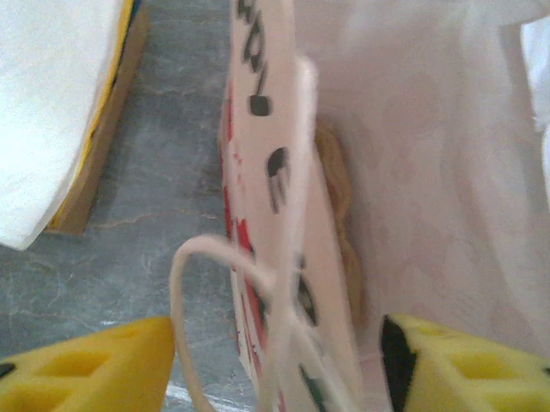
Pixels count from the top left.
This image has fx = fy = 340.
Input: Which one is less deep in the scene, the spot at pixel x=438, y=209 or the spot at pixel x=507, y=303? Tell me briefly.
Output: That would be the spot at pixel x=507, y=303.
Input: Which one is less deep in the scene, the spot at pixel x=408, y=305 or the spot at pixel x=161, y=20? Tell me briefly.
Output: That would be the spot at pixel x=408, y=305.
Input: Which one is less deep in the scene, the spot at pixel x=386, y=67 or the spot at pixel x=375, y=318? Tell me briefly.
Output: That would be the spot at pixel x=386, y=67.
